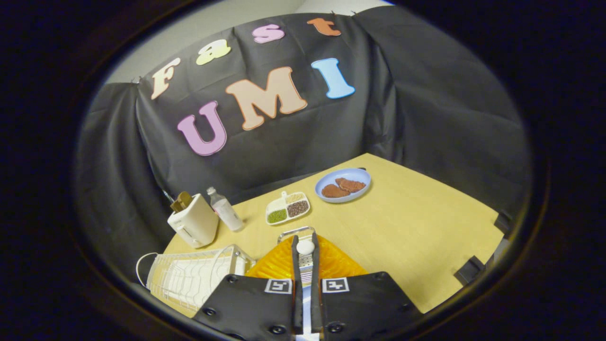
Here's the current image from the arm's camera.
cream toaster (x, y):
(x=194, y=222)
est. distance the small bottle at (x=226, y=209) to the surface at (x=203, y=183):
48.4 cm.
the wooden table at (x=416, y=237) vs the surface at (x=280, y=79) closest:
The wooden table at (x=416, y=237).
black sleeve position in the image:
Not in the image.
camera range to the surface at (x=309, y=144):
81.1 cm.
